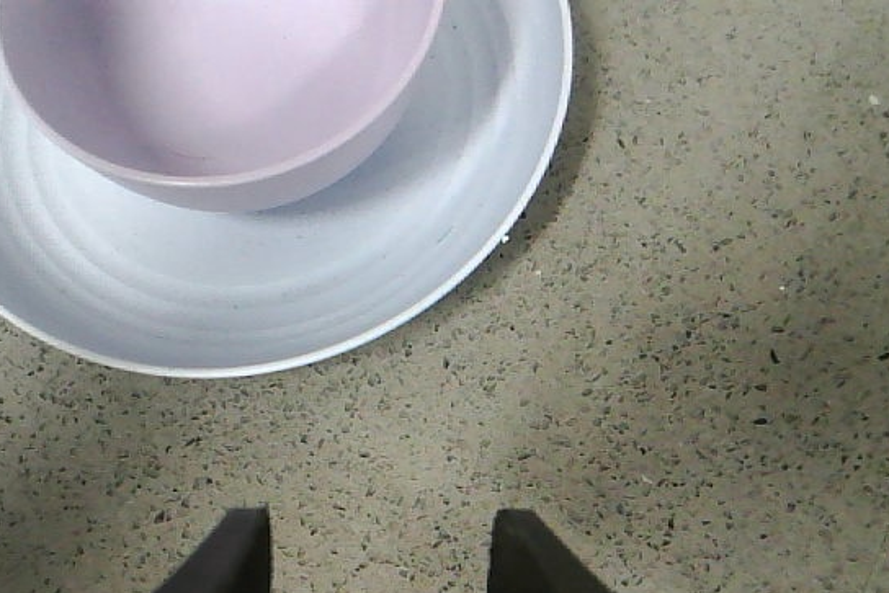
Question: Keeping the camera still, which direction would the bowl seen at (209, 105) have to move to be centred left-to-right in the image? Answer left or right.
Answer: right

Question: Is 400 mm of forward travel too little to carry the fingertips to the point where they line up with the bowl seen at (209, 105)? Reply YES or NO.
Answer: NO

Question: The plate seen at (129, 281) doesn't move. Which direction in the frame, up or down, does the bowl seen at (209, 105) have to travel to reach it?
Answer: down

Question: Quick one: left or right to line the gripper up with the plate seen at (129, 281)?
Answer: left

